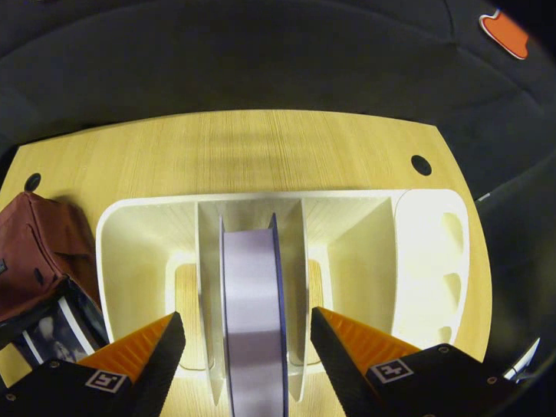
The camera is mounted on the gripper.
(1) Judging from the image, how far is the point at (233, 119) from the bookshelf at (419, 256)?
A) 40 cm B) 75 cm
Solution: A)
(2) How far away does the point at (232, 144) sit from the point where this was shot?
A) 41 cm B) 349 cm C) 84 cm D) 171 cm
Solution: A)
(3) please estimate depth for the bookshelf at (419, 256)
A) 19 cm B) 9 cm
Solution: A)
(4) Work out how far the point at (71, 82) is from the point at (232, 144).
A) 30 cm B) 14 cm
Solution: A)
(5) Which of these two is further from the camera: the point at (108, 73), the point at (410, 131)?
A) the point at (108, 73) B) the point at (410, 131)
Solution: B)
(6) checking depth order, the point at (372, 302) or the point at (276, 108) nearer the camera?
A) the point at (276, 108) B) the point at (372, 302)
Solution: B)
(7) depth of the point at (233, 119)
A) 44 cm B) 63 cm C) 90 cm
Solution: A)
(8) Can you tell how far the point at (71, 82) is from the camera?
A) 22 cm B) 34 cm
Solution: A)
